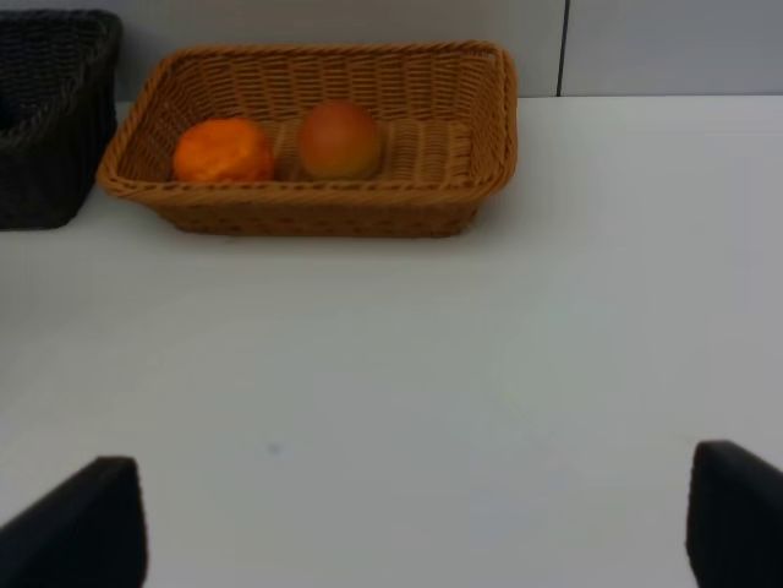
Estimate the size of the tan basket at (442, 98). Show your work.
Physical size ~ 29.2 cm
Opposite edges: (114, 139), (516, 139)
Size in the image = 516 - 114 = 402 px
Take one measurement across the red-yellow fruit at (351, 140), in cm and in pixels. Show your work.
Physical size ~ 6.4 cm
Opposite edges: (299, 140), (382, 140)
Size in the image = 382 - 299 = 83 px
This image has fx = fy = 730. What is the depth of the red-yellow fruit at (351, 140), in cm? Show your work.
Depth = focal length * physical size / size in the image = 730 * 6.4 / 83 = 56.3 cm
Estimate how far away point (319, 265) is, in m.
0.544
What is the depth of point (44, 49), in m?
0.630
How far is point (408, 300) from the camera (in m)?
0.512
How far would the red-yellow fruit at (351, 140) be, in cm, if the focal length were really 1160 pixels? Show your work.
Depth = focal length * physical size / size in the image = 1160 * 6.4 / 83 = 89.4 cm
